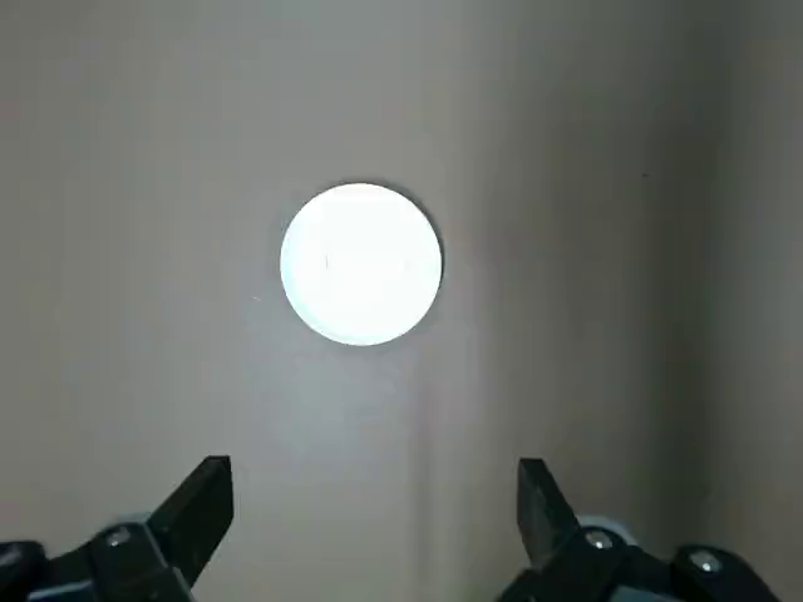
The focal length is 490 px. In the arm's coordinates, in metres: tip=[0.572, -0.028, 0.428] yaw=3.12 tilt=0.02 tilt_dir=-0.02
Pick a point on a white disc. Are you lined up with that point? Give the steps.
White disc: pixel (361, 262)
Spot straight below the gripper: (408, 305)
Offset right in the picture ~ -0.054 m
Offset up in the picture ~ 0.051 m
Picture right, in the arm's axes = (cos(yaw), sin(yaw)) = (cos(3.12), sin(3.12)) = (-1.000, 0.022)
Picture up, in the arm's axes = (-sin(yaw), cos(yaw)) = (-0.022, -1.000)
Move = offset right * picture right + offset up * picture up = -0.054 * (-1.000, 0.022) + 0.051 * (-0.022, -1.000) = (0.053, -0.052) m
Target = tip + move = (0.572, -0.028) + (0.053, -0.052) = (0.625, -0.080) m
Distance to move = sqrt(0.053**2 + (-0.052)**2) = 0.074 m
Lined up (within 0.02 m)? 0.074 >= 0.02, so no
